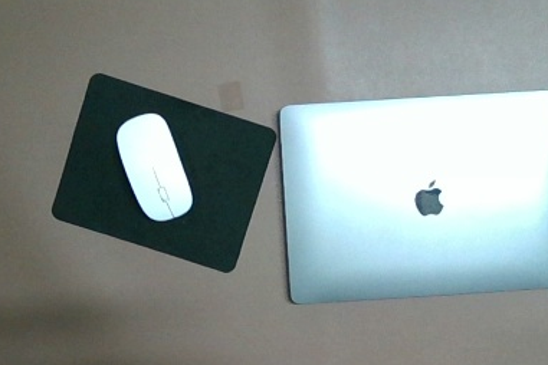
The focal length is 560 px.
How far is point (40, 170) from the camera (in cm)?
59.9
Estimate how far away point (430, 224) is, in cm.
59.5
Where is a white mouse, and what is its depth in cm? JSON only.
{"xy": [156, 174], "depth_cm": 57.5}
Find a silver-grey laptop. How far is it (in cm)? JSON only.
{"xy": [433, 196], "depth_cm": 59.2}
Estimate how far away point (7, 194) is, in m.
0.602
